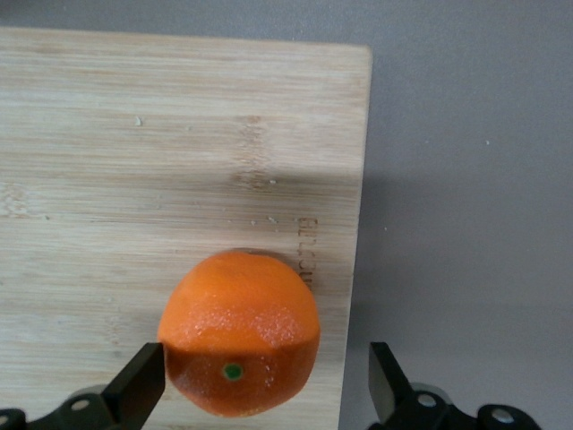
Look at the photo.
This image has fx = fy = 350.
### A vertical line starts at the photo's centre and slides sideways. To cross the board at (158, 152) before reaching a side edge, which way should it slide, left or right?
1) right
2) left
2) left

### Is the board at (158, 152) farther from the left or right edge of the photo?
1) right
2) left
1) right

